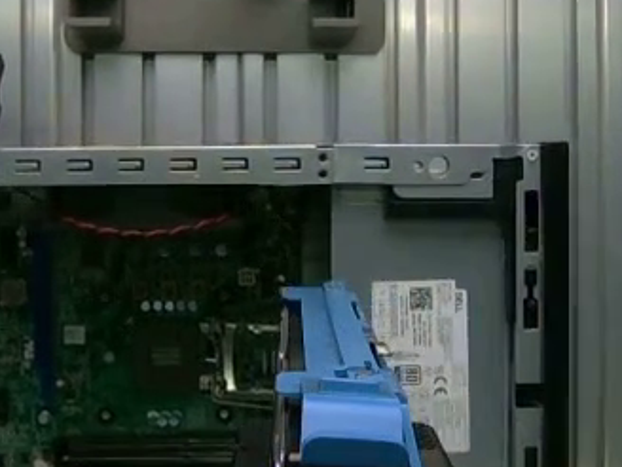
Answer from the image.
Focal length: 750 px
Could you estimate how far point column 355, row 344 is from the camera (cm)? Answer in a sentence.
From the viewpoint of this photo, point column 355, row 344 is 17.3 cm away.
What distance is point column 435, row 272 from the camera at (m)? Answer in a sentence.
Point column 435, row 272 appears at a camera distance of 0.339 m.
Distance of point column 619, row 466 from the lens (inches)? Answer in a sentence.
The estimated depth of point column 619, row 466 from the camera is 20.4 in.
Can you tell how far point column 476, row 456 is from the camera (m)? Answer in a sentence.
Point column 476, row 456 sits 0.347 m from the camera.
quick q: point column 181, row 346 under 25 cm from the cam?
No
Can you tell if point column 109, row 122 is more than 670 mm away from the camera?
No
